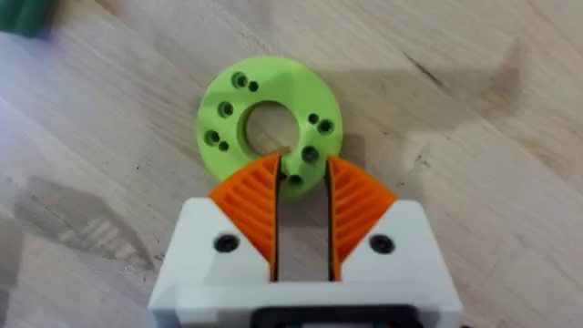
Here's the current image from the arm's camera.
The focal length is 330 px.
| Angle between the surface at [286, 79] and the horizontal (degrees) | 3 |
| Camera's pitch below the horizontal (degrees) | 79 |
